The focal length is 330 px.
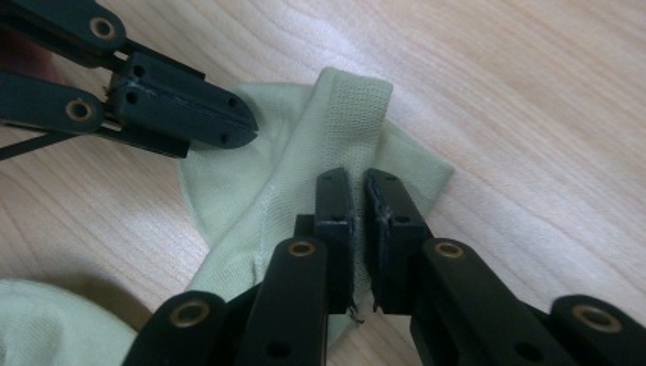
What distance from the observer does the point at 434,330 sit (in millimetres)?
68

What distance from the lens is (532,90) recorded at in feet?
0.397

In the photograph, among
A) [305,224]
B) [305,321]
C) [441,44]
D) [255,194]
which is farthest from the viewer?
[441,44]

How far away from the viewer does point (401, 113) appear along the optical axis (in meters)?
0.122

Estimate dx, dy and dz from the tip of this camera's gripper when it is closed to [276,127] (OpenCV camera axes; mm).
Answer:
(-25, -25, 1)

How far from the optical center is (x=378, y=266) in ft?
0.255

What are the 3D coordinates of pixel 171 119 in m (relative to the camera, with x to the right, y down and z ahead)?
(-0.044, -0.018, 0.096)

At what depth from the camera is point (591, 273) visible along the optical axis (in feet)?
0.359

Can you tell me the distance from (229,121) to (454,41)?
8.9 cm

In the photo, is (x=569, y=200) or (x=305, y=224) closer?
(x=305, y=224)

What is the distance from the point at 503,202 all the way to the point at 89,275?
0.150m

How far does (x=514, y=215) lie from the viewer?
11.4 cm

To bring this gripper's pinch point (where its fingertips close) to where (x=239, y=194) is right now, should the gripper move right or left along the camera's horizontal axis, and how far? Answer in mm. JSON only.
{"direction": "left", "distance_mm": 38}

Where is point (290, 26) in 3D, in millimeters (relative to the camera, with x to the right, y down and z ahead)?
(-13, -62, 130)

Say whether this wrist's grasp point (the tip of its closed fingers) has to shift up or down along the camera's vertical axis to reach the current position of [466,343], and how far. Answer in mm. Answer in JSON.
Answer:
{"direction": "down", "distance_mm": 19}

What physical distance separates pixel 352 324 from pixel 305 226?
0.049m

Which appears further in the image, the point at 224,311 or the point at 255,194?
the point at 255,194

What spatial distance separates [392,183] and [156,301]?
91 millimetres

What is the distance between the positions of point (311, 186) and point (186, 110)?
0.145ft

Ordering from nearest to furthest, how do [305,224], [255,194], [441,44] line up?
[305,224] < [255,194] < [441,44]

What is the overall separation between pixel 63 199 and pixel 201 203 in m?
0.054

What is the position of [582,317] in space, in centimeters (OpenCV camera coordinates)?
(4.2, 2.2, 5.3)

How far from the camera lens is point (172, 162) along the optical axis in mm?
124

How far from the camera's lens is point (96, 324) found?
0.102 m

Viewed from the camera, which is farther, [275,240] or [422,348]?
[275,240]

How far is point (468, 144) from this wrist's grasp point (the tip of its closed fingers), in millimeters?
49

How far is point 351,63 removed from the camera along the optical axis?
0.126m
